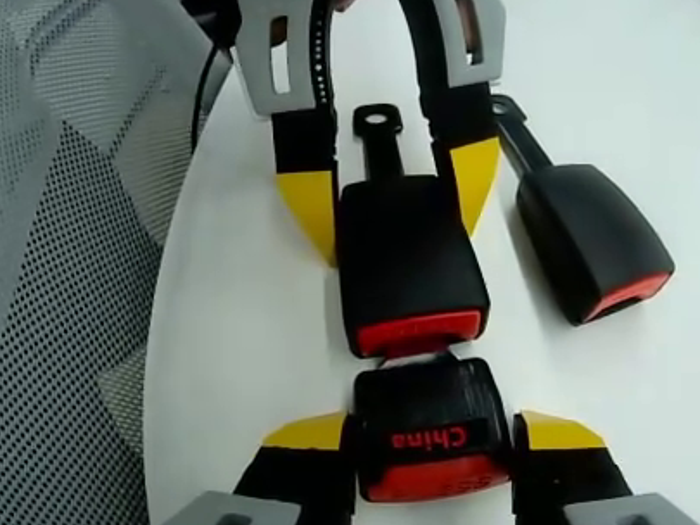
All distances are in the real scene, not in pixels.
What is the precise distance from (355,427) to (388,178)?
0.343ft

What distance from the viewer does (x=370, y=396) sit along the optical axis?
117 millimetres

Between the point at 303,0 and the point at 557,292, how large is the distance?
0.155 m

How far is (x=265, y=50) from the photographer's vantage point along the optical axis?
0.355ft

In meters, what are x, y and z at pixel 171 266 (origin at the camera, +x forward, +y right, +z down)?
(0.178, -0.095, 0.002)

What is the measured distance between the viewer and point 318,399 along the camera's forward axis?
13.7 cm

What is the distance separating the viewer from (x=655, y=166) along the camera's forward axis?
176mm

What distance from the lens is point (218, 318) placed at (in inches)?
6.29

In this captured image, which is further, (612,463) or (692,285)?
(692,285)

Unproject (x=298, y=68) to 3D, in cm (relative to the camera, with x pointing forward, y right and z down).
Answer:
(11.2, -2.0, -6.6)

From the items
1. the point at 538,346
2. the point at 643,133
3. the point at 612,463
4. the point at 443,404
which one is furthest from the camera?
the point at 643,133

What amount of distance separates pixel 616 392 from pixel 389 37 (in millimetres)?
319

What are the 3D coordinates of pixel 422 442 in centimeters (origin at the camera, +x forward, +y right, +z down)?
(10.2, 2.1, 5.6)

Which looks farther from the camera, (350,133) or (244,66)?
(350,133)

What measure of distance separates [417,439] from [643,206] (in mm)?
187

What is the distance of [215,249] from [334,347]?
0.270ft

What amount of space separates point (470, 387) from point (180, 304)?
13.6 centimetres

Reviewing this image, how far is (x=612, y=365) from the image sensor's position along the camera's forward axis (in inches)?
4.93

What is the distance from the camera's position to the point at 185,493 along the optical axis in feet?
0.390

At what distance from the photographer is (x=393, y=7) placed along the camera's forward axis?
0.324 m

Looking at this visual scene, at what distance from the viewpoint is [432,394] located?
0.113 m

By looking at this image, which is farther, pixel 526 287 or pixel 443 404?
pixel 526 287

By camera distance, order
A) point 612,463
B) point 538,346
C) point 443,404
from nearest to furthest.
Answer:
1. point 612,463
2. point 443,404
3. point 538,346
